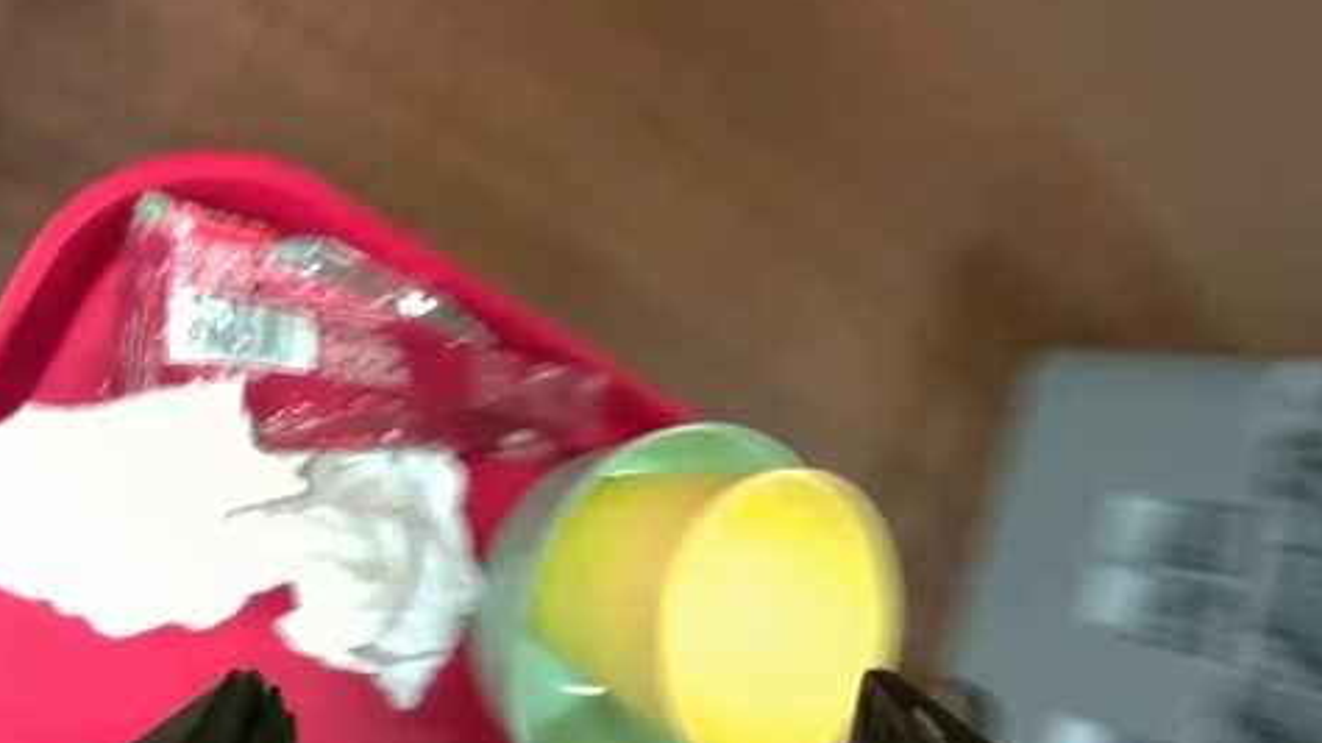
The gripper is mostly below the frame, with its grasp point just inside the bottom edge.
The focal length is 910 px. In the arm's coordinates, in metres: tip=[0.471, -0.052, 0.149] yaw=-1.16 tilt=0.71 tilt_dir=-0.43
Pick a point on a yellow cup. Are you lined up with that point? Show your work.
Yellow cup: at (722, 591)
Going straight down, the gripper lands at: (259, 544)
Error right in the image ≈ 0.101 m
Error up in the image ≈ -0.014 m
Image right, in the arm's axes = (cos(yaw), sin(yaw)) = (cos(-1.16), sin(-1.16)) = (0.399, -0.917)
Image up, in the arm's axes = (-sin(yaw), cos(yaw)) = (0.917, 0.399)
Move = error right · image right + error up · image up = 0.101 · (0.399, -0.917) + (-0.014) · (0.917, 0.399) = (0.027, -0.098) m
New position = tip + move = (0.471, -0.052) + (0.027, -0.098) = (0.498, -0.150) m
Distance to move = √(0.027² + (-0.098)²) = 0.102 m
Lined up (within 0.02 m)? 0.102 ≥ 0.02, so no
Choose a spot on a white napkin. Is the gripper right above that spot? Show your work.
White napkin: at (134, 521)
Going straight down, the gripper lands at: (259, 544)
Error right in the image ≈ -0.025 m
Error up in the image ≈ 0.007 m
Image right, in the arm's axes = (cos(yaw), sin(yaw)) = (cos(-1.16), sin(-1.16)) = (0.399, -0.917)
Image up, in the arm's axes = (-sin(yaw), cos(yaw)) = (0.917, 0.399)
Move = error right · image right + error up · image up = -0.025 · (0.399, -0.917) + 0.007 · (0.917, 0.399) = (-0.004, 0.026) m
New position = tip + move = (0.471, -0.052) + (-0.004, 0.026) = (0.467, -0.026) m
Distance to move = √((-0.004)² + 0.026²) = 0.026 m
Lined up (within 0.02 m)? 0.026 ≥ 0.02, so no
